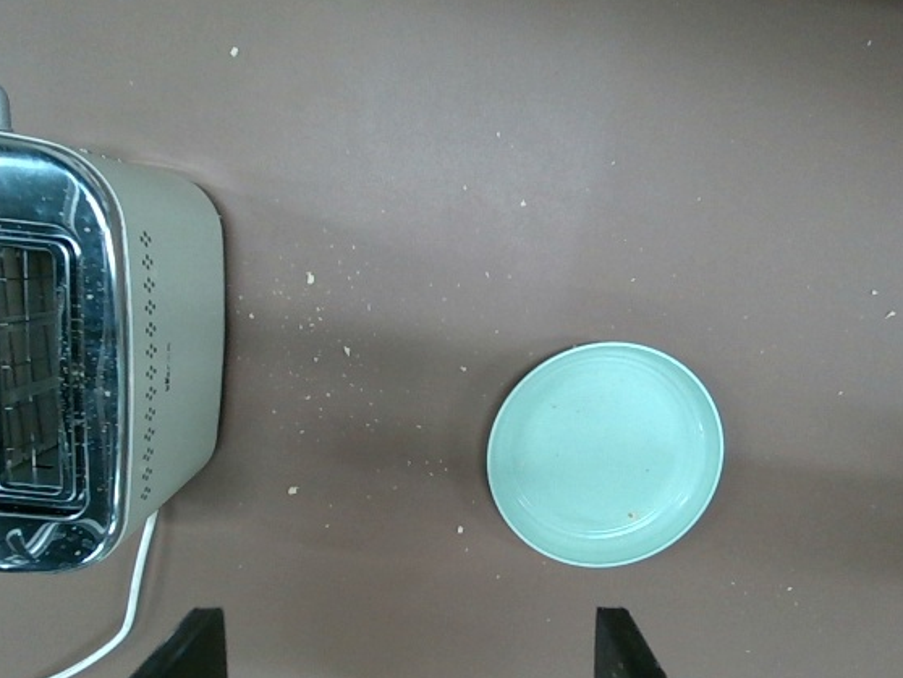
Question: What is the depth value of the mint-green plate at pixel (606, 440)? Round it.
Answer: 54 cm

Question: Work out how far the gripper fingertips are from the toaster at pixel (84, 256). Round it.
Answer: 27 cm

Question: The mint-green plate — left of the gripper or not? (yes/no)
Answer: no

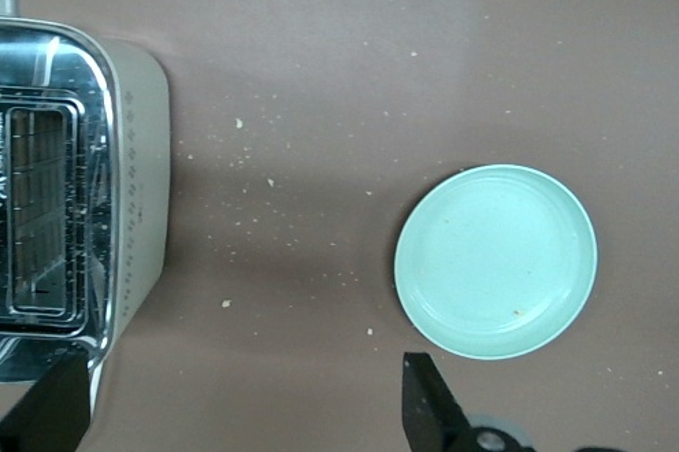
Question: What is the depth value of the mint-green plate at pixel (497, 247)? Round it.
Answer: 53 cm

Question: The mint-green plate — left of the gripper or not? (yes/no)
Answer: no

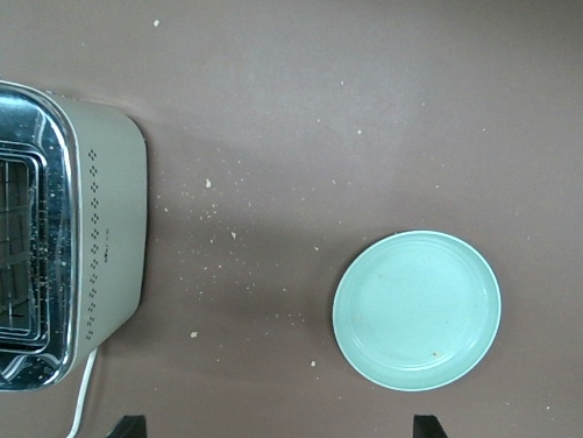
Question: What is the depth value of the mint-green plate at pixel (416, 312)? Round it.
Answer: 55 cm

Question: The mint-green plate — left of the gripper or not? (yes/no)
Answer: no

